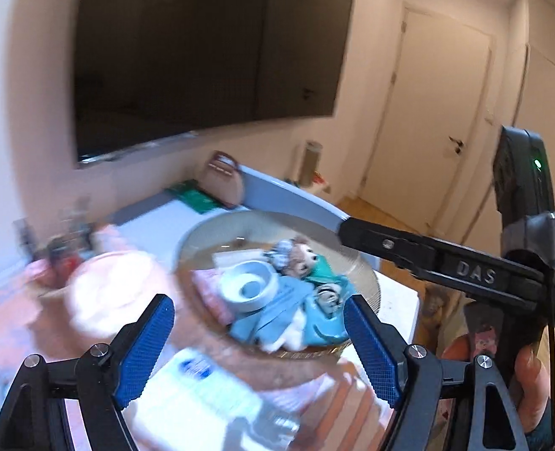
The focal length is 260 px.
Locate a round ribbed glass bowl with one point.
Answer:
(196, 241)

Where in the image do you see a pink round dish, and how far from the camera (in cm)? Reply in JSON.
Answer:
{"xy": [112, 288], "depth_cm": 15.2}

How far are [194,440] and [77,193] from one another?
43.3 centimetres

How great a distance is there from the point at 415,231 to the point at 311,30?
2.31m

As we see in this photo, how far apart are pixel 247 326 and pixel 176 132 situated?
1.064 feet

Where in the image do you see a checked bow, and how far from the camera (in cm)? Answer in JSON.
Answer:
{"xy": [281, 254], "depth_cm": 36.2}

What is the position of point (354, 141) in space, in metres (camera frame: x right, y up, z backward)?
(0.601, 0.646, -1.878)

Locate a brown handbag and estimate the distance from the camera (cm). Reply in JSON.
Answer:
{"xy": [224, 181], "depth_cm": 53.4}

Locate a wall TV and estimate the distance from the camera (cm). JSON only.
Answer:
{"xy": [209, 50], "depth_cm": 36.0}

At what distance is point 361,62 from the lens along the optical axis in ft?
4.20

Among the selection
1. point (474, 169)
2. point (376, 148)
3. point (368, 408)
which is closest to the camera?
point (368, 408)

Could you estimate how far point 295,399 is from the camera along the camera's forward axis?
0.782 ft

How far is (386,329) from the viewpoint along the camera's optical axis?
8.6 centimetres

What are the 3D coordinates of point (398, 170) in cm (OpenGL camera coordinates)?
(116.4, 52.4, -225.6)

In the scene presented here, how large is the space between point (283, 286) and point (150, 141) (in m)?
0.29

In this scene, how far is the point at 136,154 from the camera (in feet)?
1.47

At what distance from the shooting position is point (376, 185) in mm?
2470

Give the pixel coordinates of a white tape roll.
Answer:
[249,290]

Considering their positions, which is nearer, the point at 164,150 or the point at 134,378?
the point at 134,378

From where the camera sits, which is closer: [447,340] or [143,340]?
[143,340]

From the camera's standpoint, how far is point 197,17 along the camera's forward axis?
30.2cm

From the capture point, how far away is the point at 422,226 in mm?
2322

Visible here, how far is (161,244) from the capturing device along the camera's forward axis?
16.49 inches
